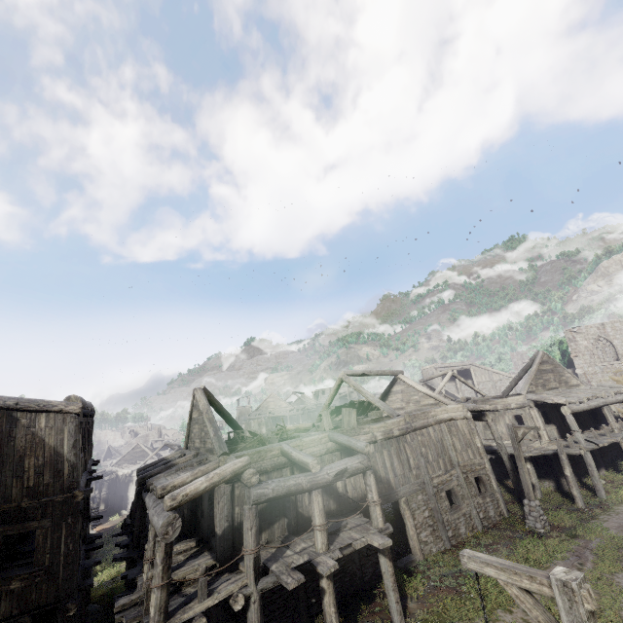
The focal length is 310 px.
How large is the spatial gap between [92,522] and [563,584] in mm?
35108

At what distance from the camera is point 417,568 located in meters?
12.8

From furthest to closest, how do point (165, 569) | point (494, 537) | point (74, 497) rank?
point (494, 537) > point (74, 497) > point (165, 569)

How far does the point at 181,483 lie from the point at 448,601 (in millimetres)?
9641

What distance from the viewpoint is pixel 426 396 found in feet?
67.2

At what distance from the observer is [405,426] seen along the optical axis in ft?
51.6

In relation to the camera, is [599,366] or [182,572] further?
[599,366]

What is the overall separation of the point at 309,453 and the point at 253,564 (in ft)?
15.0

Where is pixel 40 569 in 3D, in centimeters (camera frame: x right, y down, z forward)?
(-764, 728, 877)

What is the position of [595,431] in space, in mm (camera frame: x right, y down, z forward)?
(18005, 7628, 19766)

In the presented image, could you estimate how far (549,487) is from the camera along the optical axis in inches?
783

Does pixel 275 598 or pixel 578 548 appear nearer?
pixel 275 598

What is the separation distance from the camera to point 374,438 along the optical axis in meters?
14.5

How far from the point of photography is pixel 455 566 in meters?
12.6

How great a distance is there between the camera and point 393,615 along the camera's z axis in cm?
991

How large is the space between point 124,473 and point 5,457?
4643 cm

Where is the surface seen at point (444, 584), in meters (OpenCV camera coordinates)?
(4.98, 10.22, 11.66)

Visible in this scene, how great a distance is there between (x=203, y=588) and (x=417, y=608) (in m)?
7.44

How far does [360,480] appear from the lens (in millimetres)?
13445

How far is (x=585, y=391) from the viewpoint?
889 inches

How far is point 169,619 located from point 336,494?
6.82 m

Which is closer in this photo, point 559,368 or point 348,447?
point 348,447

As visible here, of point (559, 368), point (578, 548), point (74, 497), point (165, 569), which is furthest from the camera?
point (559, 368)
